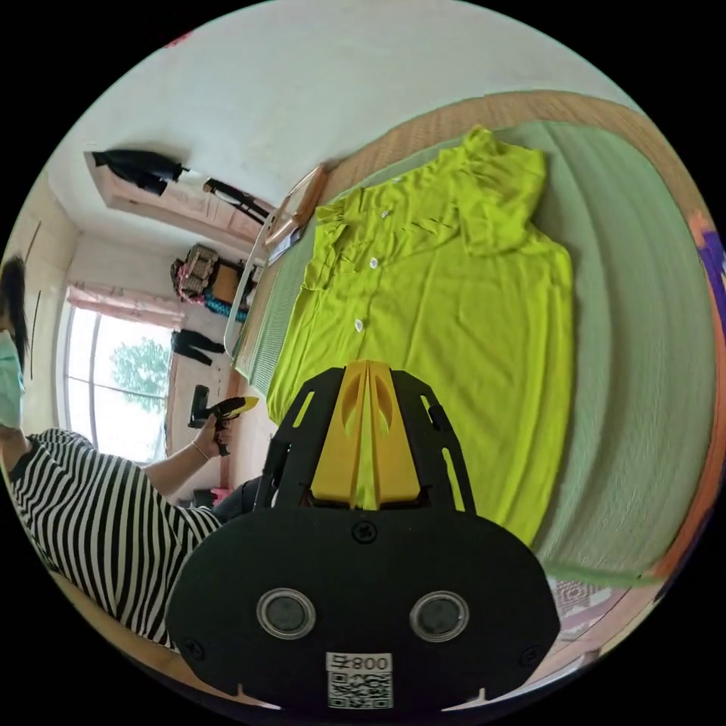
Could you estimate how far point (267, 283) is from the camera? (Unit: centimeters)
112.9
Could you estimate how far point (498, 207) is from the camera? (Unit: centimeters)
25.0
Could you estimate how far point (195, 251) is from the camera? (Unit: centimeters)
225.4
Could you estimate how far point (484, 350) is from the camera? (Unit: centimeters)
26.5
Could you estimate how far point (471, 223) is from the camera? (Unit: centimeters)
29.6
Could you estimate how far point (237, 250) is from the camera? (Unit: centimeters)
256.2
